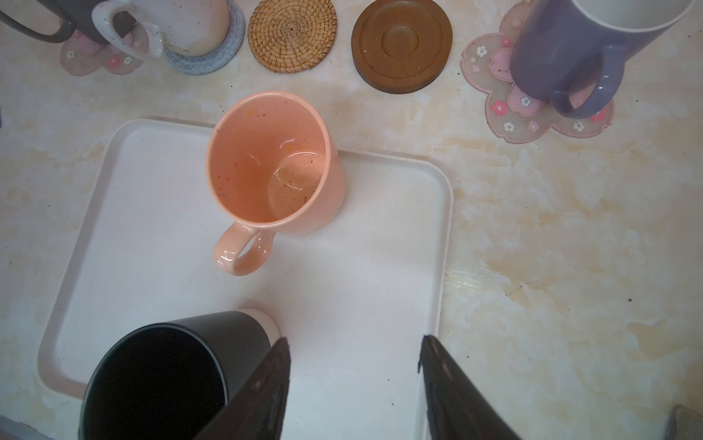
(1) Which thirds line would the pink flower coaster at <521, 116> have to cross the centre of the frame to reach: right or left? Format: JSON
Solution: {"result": "left"}
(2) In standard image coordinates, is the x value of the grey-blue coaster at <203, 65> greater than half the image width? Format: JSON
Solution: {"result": "no"}
